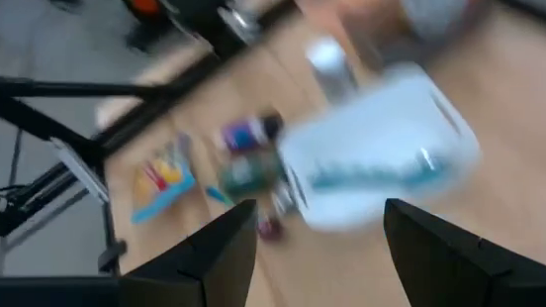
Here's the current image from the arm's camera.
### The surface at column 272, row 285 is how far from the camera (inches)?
16.1 in

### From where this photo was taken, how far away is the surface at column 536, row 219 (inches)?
12.4 in

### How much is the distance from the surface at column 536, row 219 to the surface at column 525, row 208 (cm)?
1.4 cm

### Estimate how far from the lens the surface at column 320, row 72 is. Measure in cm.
41.8 cm

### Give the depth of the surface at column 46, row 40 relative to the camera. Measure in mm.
3555 mm

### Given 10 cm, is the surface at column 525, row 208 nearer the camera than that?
no

